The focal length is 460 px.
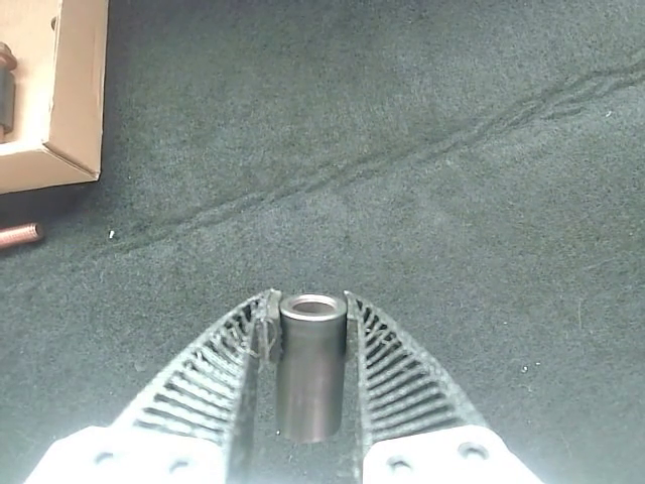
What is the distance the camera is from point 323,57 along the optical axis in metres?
0.246

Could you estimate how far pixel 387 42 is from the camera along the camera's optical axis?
0.784 ft

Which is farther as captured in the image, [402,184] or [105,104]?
[105,104]

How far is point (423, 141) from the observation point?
22.1cm

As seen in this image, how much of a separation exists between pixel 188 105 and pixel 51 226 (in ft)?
0.332

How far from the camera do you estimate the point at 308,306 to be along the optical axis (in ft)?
0.426

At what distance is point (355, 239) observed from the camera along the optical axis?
216 millimetres

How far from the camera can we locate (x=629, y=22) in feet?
0.699

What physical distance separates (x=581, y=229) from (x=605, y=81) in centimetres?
7.1

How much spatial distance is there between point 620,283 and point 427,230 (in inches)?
3.16

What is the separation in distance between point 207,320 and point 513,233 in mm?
147

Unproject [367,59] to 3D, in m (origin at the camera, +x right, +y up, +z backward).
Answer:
(0.025, 0.091, -0.239)

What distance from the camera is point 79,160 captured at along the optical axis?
242 mm

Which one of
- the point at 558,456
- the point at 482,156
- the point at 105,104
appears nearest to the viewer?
the point at 558,456

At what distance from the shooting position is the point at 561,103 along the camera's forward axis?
211 mm

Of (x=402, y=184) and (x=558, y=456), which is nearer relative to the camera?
(x=558, y=456)

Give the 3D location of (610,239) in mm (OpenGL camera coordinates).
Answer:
(123, -2, -194)

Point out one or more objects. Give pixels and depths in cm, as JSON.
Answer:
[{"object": "sleeve", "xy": [311, 372], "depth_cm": 12.1}]
